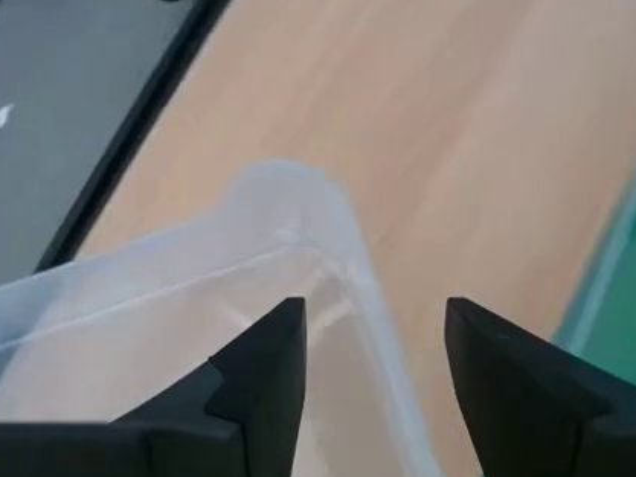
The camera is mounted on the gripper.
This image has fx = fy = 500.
**Are the camera and the point at (339,282) separated by more than 51 centimetres? (Y/N)**
N

**Please tell me the depth of the point at (525,422) as seen from the camera. Answer in cm. Roughly is fine. Spell it out.**
Seven centimetres

**Please report the distance between the lens and the point at (270,140). Answer in cm. Roughly is fine. Spell it out.**
Twenty-three centimetres

**Which object, the point at (86,413) or the point at (151,415), has more distance to the camera?**
The point at (86,413)

**Check: the point at (229,320) nearer than 10 centimetres to camera? (Y/N)**
N

**What distance is the point at (340,343) from the camera at in cm? Roughly is fine. Spell it out.**
Twenty-one centimetres

